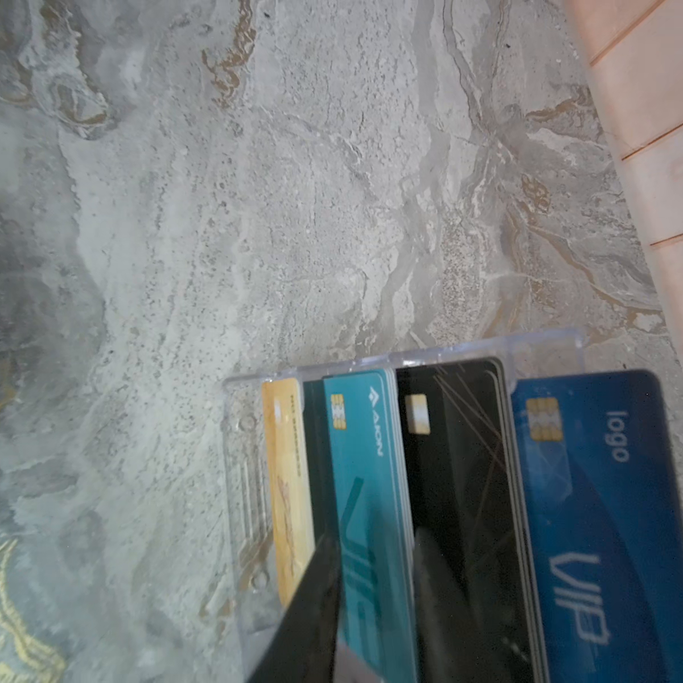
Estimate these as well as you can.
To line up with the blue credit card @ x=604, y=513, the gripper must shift right.
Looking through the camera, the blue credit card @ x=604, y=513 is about 98 millimetres away.
